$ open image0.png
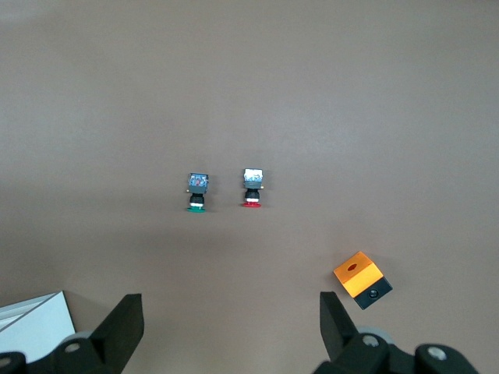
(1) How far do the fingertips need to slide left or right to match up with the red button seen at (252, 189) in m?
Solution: right 0.017
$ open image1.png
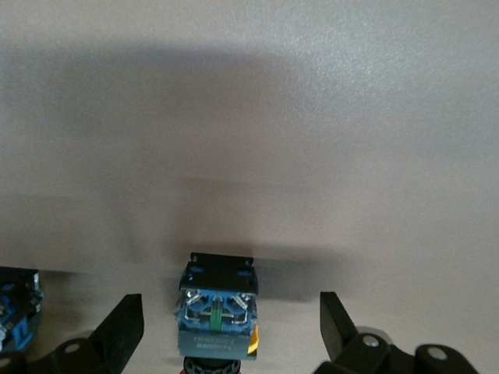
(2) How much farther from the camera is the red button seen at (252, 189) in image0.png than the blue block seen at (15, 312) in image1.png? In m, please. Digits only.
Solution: 0.464
